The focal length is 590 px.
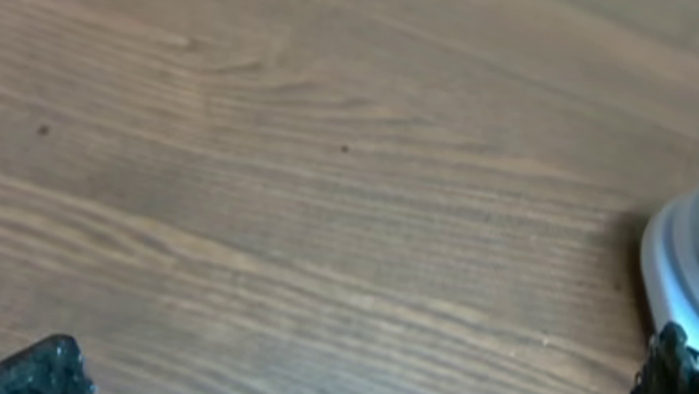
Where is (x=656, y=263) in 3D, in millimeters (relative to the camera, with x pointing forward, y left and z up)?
(277, -149, -32)

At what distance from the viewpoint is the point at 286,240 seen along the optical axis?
0.248 m

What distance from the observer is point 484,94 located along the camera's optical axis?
1.217 feet

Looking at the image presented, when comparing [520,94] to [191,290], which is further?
[520,94]

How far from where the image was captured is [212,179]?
0.847ft

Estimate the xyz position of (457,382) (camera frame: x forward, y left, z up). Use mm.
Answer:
(228, -42, -71)

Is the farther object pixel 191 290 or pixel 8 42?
pixel 8 42

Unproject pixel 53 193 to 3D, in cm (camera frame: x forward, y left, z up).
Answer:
(23.0, 11.4, 0.2)

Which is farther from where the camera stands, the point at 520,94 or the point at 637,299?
the point at 520,94

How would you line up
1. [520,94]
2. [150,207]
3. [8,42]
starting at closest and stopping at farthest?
[150,207], [8,42], [520,94]

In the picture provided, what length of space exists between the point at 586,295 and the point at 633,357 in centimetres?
3.3

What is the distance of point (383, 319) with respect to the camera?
0.778 feet

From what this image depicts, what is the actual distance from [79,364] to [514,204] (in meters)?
0.249

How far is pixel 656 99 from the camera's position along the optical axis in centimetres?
44.5

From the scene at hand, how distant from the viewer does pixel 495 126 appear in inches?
13.82

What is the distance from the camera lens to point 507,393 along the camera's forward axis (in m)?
0.232

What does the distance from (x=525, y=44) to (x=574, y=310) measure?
24.2 centimetres

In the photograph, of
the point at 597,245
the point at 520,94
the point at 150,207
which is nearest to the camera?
the point at 150,207

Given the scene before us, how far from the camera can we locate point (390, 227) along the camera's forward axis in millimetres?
271

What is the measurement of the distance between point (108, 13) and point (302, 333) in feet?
0.675

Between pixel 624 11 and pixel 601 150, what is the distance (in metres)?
0.234

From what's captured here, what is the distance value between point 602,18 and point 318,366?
45.4 cm

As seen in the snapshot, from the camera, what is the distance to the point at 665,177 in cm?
37.4
